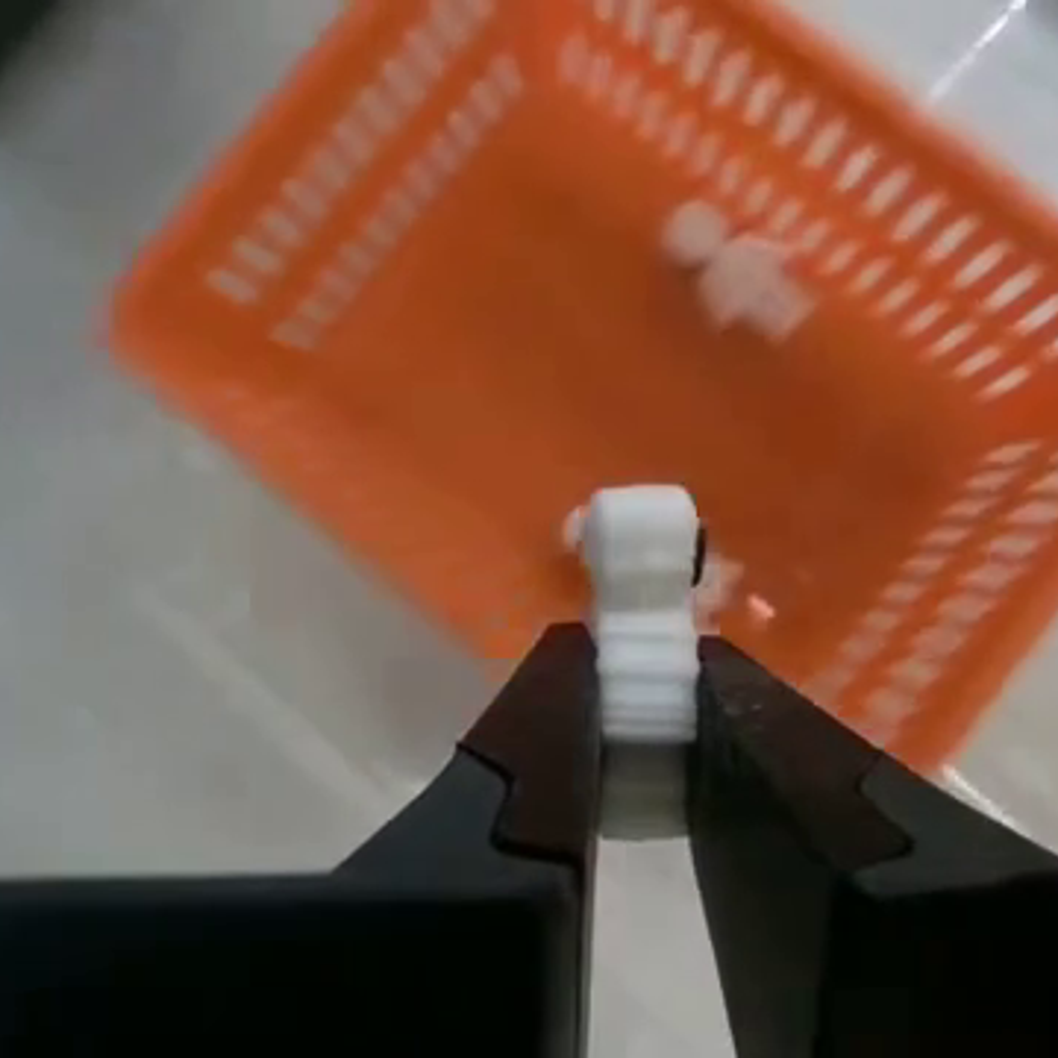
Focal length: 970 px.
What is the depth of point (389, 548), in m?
0.16
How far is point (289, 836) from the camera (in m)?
0.21
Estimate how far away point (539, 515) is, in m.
0.21
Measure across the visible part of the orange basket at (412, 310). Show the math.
Actual size ≈ 15.1 cm
Edges: (297, 73), (1036, 636)
Size in the image = √((1036 − 297)² + (636 − 73)²) = 929 px
